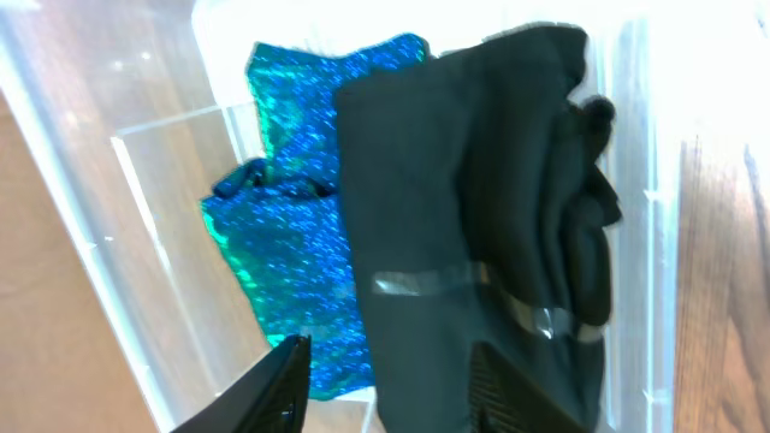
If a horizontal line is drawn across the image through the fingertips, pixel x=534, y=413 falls below it.
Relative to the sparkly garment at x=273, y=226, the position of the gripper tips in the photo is lower.
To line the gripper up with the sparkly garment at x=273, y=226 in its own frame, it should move 6.8 cm left and 3.6 cm down.
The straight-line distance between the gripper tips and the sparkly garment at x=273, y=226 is 15.8 cm.
